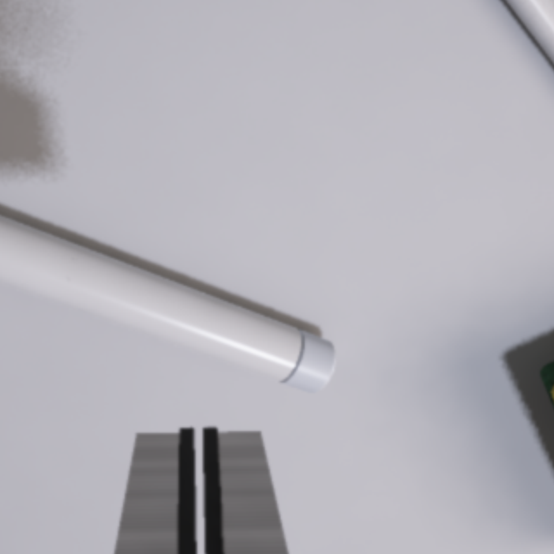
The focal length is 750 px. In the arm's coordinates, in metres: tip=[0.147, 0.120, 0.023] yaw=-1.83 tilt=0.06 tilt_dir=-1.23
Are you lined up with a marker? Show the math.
Marker: pixel (127, 296)
Going straight down, the gripper lands at: (176, 199)
Error right in the picture ≈ -0.011 m
Error up in the picture ≈ -0.016 m
Picture right, in the arm's axes = (cos(yaw), sin(yaw)) = (cos(-1.83), sin(-1.83)) = (-0.256, -0.967)
Picture up, in the arm's axes = (-sin(yaw), cos(yaw)) = (0.967, -0.256)
Move = error right × picture right + error up × picture up = -0.011 × (-0.256, -0.967) + (-0.016) × (0.967, -0.256) = (-0.013, 0.015) m
Goal = tip + move = (0.147, 0.120) + (-0.013, 0.015) = (0.134, 0.135) m
Distance to move = √((-0.013)² + 0.015²) = 0.01985 m
Lined up (within 0.02 m)? 0.01985 < 0.02, so yes
